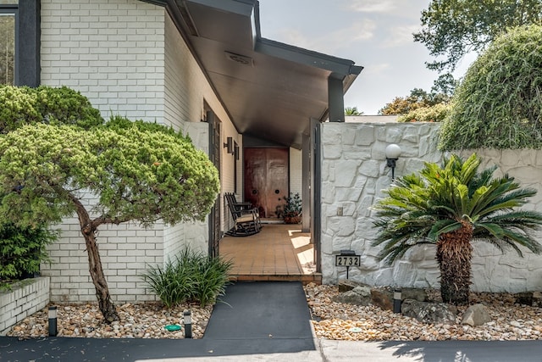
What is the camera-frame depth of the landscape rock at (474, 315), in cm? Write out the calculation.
Edge pixels: (462, 317), (490, 317)
True size across the line of sight ≈ 25.9 cm
Size in the image = 490 - 462 = 28 px
Focal length ≈ 410 px
Depth = focal length × true size / size in the image = 410 × 25.9 / 28 = 379.2 cm
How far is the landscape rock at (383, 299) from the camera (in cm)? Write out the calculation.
Edge pixels: (382, 288), (382, 309)
True size across the line of sight ≈ 21.9 cm
Size in the image = 309 - 288 = 21 px
Depth = focal length × true size / size in the image = 410 × 21.9 / 21 = 427.6 cm
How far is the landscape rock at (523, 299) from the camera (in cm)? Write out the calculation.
Edge pixels: (515, 297), (533, 297)
True size across the line of sight ≈ 19.0 cm
Size in the image = 533 - 515 = 18 px
Depth = focal length × true size / size in the image = 410 × 19.0 / 18 = 432.8 cm
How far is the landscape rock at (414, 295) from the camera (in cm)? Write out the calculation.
Edge pixels: (401, 294), (427, 295)
True size across the line of sight ≈ 28.0 cm
Size in the image = √((427 - 401)² + (295 - 294)²) = 26 px
Depth = focal length × true size / size in the image = 410 × 28.0 / 26 = 441.5 cm
